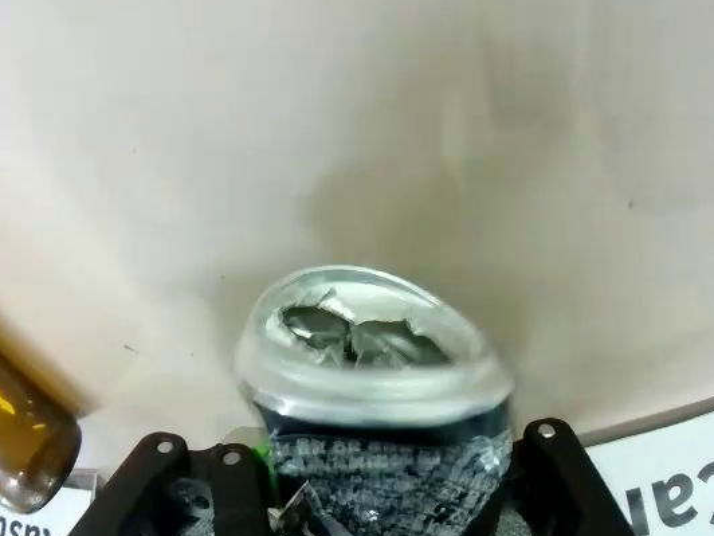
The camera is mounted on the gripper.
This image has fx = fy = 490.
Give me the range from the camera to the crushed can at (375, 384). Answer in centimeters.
11.1
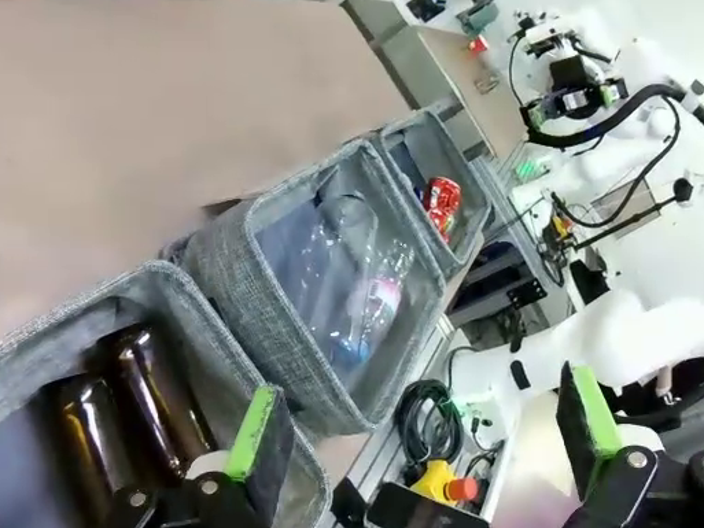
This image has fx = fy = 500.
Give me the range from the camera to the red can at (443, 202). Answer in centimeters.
76.6
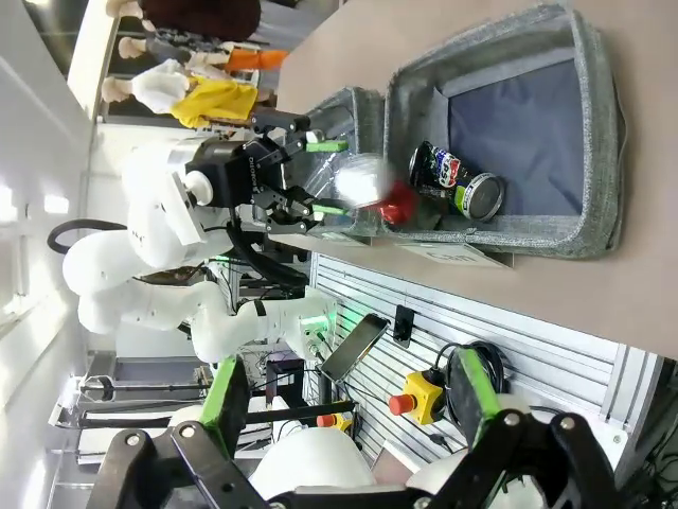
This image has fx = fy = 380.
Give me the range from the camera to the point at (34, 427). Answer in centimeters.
242.3
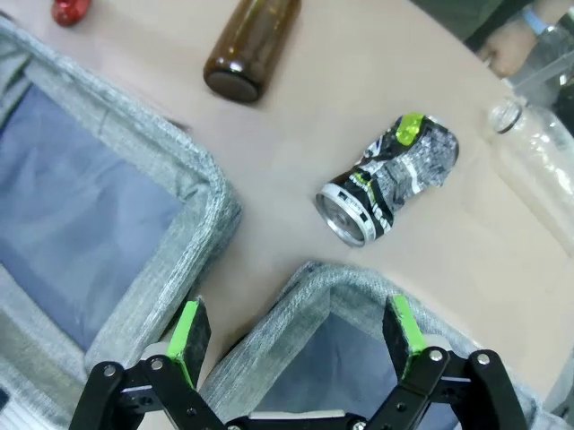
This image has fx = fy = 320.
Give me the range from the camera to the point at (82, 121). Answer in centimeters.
23.7
